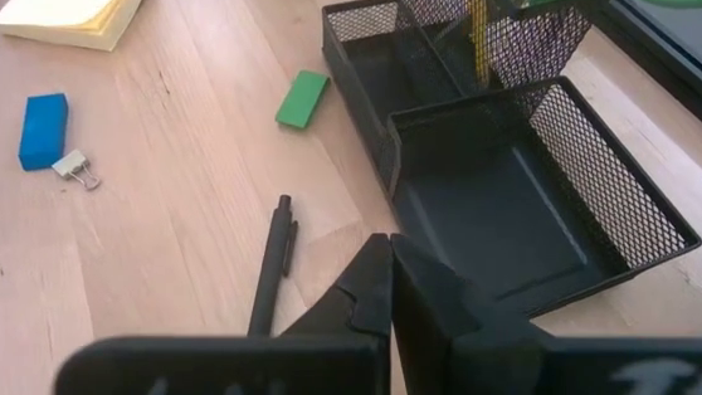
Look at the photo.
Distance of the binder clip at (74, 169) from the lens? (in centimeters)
~22.9 cm

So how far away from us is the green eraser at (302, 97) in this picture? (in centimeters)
~25.8 cm

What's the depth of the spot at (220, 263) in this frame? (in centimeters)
~21.0 cm

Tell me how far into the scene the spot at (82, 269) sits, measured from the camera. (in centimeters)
~20.5 cm

